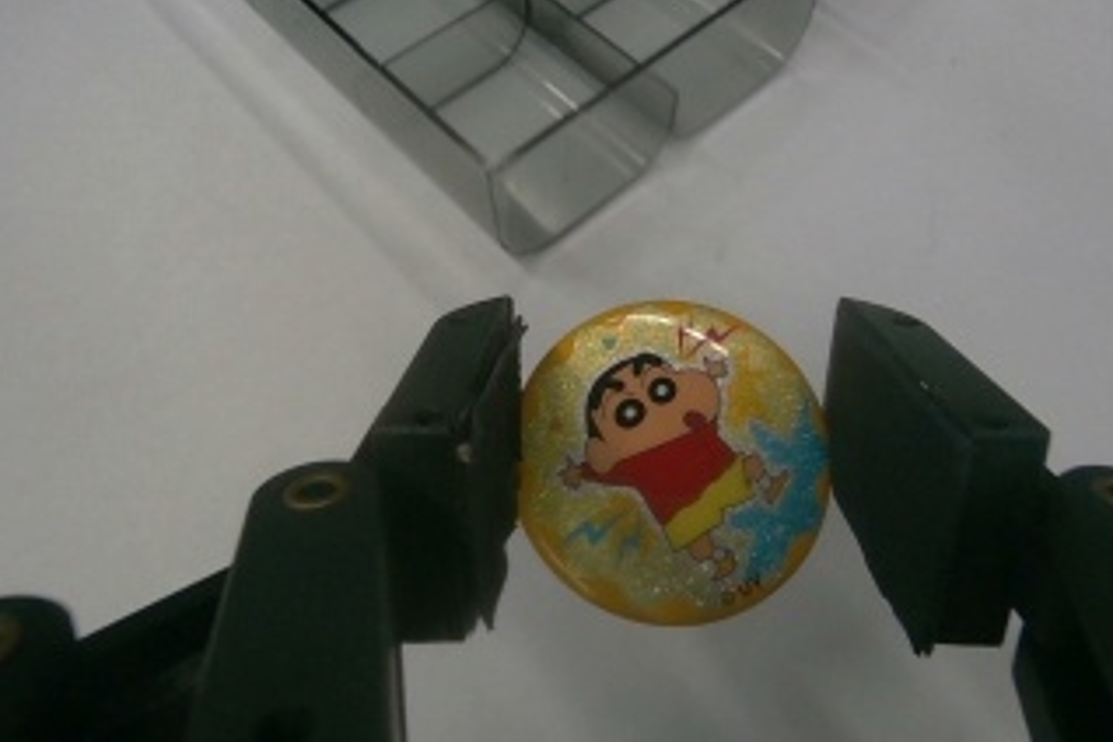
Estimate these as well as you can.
| the round yellow badge at <673, 421> breadth (cm) | 3.5 |
| lens-to-round yellow badge at <673, 421> distance (cm) | 8.9 |
